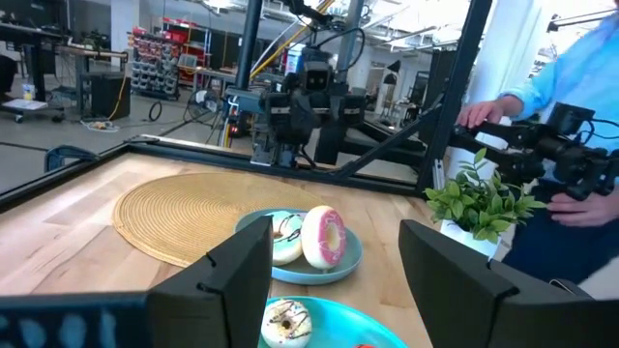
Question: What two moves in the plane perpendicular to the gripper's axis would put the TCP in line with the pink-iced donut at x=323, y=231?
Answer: 0.003 m right, 0.146 m down

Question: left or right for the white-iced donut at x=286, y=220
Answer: left

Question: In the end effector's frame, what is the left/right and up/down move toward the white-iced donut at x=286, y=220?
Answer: 0.046 m left, 0.149 m down

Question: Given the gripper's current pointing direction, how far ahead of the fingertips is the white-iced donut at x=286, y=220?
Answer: 0.291 m

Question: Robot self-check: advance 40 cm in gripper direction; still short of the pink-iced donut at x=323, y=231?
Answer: nope

